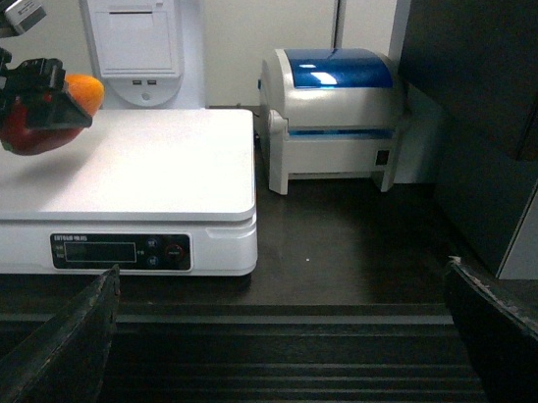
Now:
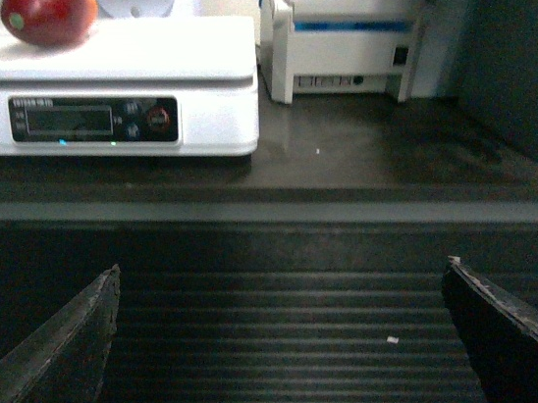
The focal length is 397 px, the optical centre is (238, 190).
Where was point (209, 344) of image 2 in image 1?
out of view
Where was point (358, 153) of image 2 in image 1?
[342, 260]
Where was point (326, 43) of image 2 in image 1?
[317, 147]
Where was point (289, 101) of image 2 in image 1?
[284, 193]
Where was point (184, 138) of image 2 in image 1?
[195, 266]
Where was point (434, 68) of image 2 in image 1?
[412, 162]
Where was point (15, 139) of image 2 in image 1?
[55, 265]
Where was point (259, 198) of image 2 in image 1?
[257, 312]
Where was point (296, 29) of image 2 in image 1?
[291, 136]
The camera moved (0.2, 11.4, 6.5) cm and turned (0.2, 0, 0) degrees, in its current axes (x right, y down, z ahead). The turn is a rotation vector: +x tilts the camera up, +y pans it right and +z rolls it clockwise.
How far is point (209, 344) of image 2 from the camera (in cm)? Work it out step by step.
In image 1: out of view, so can't triangulate
Depth by eye ≈ 39.8 cm
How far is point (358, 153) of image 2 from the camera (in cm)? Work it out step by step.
In image 1: (342, 260)
Lens distortion: small
Corrected for the turn = (342, 260) rotated by (-0.2, 0, 0) degrees = (342, 261)
Parallax in y = 261 − 153 = 108 px
Pixels from centre = 261 − 190 = 71 px
Depth = (focal length × move down − pixels from centre × move ahead) / parallax = (397 × 11.4 − 71 × 6.5) / 108 = (4525.8 − 461.5) / 108 = 4064.3 / 108 = 37.6 cm
